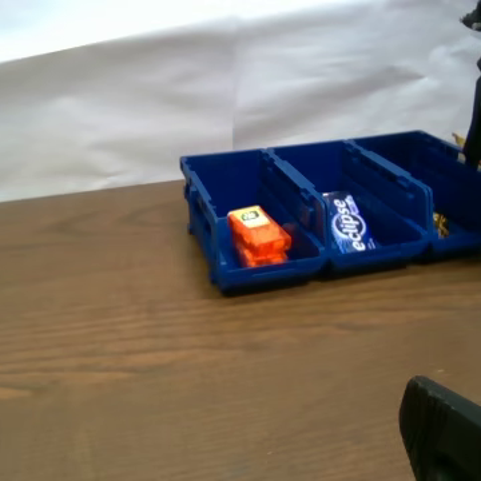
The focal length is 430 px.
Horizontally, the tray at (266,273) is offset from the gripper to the right.
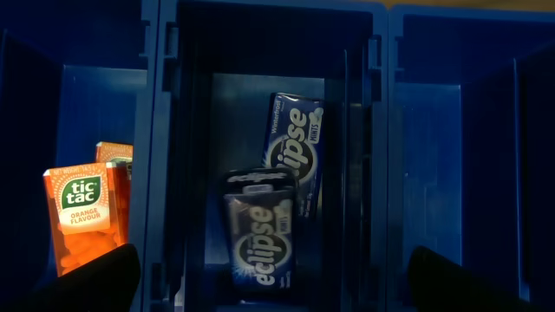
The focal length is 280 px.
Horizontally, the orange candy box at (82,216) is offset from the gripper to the left.
